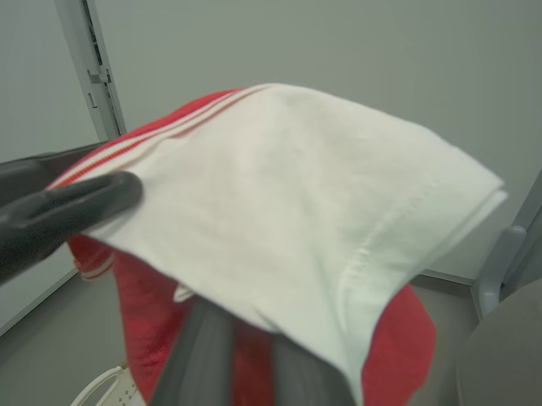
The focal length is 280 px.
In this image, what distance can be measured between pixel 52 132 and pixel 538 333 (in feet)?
2.793

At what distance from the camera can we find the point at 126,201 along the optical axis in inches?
3.36

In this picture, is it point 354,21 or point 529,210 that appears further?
point 529,210

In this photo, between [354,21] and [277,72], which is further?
[277,72]

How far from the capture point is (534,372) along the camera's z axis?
0.301m

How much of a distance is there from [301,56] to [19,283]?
756mm

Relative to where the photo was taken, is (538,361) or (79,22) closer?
(538,361)

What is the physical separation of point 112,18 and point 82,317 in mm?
729

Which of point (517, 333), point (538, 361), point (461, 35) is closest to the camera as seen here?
point (538, 361)

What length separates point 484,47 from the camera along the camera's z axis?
1.518ft

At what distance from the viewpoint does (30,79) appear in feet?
1.584

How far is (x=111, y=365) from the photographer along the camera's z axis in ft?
1.773

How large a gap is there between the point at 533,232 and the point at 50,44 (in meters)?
1.033

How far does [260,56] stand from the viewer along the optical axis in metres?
0.567

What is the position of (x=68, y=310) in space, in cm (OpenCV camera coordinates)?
(-51.4, 27.5, 64.7)

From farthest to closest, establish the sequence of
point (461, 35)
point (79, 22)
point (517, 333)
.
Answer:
1. point (79, 22)
2. point (461, 35)
3. point (517, 333)

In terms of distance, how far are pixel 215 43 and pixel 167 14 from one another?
0.128 metres

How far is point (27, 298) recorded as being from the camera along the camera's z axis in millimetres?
554

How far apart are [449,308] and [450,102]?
1.570 ft

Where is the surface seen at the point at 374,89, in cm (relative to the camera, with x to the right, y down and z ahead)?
(19.2, -21.2, 54.0)

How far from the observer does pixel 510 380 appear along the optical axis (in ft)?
1.075

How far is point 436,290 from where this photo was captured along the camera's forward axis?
0.744 m

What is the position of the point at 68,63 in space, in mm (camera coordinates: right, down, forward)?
(-440, -306, 551)
